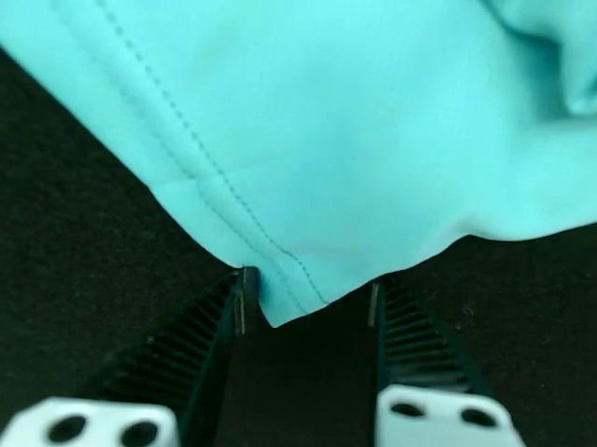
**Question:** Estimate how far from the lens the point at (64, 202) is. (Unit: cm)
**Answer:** 12.0cm

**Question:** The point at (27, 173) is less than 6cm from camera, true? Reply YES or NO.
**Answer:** NO

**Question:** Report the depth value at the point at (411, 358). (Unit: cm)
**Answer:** 9.0cm

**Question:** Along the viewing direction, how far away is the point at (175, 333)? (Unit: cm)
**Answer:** 9.8cm

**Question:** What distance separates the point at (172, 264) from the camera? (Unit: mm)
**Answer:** 130mm

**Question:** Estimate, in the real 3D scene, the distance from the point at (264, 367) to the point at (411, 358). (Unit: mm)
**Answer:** 68mm

